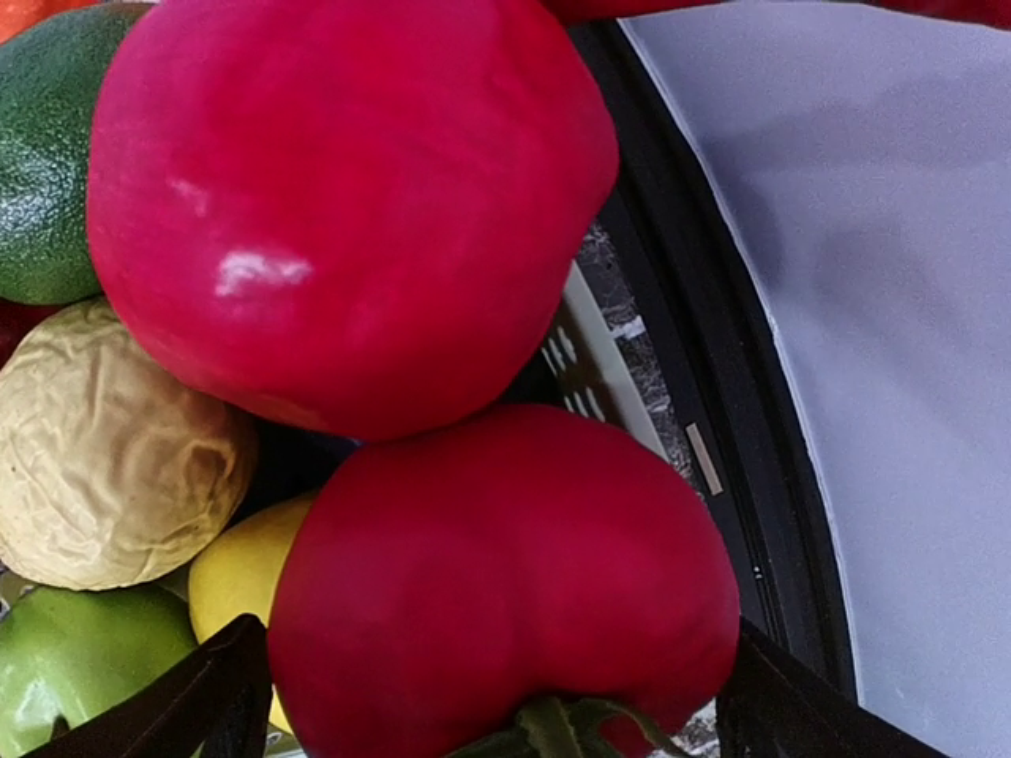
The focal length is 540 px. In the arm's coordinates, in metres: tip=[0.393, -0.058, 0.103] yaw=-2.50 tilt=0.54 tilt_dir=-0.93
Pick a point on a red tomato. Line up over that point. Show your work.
Red tomato: pixel (499, 559)
Going straight down, the gripper lands at: (493, 654)
Error right in the image ≈ 0.002 m
Error up in the image ≈ 0.027 m
Image right, in the arm's axes = (cos(yaw), sin(yaw)) = (cos(-2.50), sin(-2.50)) = (-0.801, -0.598)
Image up, in the arm's axes = (-sin(yaw), cos(yaw)) = (0.598, -0.801)
Move = error right × image right + error up × image up = 0.002 × (-0.801, -0.598) + 0.027 × (0.598, -0.801) = (0.015, -0.023) m
Goal = tip + move = (0.393, -0.058) + (0.015, -0.023) = (0.408, -0.081) m
Length of the move = √(0.015² + (-0.023)²) = 0.027 m
Lined up to begin with (within 0.02 m)? 0.027 ≥ 0.02, so no
